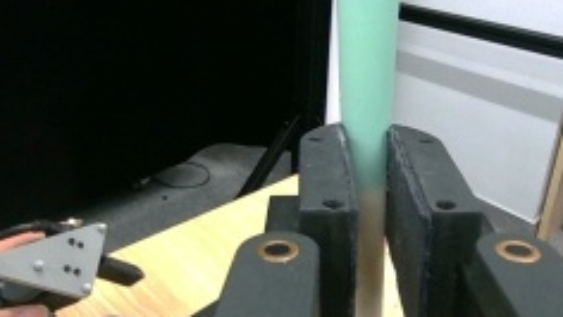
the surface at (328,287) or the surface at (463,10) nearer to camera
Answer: The surface at (328,287).
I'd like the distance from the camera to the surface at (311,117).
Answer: Estimated at 1.69 metres.
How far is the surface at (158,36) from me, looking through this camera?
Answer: The depth is 1.61 metres.
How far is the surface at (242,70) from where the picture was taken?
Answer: About 1.88 metres from the camera.
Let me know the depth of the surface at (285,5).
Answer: Its depth is about 1.83 metres.
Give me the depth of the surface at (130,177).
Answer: Roughly 1.75 metres.
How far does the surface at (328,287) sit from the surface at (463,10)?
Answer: roughly 1.60 metres
